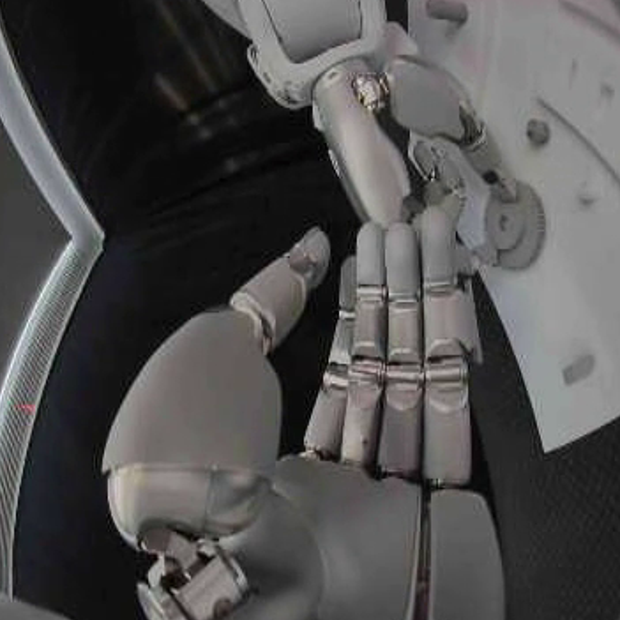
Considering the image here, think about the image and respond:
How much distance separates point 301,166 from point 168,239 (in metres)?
0.834

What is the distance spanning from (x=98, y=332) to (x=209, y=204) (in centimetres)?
84.4

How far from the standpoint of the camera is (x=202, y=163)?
122.8 cm

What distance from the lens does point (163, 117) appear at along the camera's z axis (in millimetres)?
983

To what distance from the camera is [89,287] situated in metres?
1.107

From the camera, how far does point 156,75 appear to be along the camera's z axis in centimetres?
83.0

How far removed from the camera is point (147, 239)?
1.241 meters

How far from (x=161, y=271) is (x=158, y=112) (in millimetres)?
688

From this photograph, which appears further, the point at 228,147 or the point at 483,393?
the point at 228,147

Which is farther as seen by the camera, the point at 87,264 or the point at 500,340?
the point at 87,264

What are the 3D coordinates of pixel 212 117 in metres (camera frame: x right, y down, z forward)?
(-0.496, -0.818, 1.068)

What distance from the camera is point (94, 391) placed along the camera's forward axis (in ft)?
2.450

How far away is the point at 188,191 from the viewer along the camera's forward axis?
1321 mm

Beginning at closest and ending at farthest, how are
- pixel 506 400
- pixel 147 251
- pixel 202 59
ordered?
pixel 506 400 < pixel 202 59 < pixel 147 251

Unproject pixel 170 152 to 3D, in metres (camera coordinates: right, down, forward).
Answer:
(-0.772, -0.721, 1.126)

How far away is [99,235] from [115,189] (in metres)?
0.291

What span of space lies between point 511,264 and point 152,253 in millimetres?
1451

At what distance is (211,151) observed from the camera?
119.1 cm

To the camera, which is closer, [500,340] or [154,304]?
[500,340]

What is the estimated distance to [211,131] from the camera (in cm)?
111.5

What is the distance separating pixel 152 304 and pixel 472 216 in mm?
1148

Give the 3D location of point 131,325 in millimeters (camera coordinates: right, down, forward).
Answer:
(-796, 51, 907)

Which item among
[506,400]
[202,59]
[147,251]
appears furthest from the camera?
[147,251]
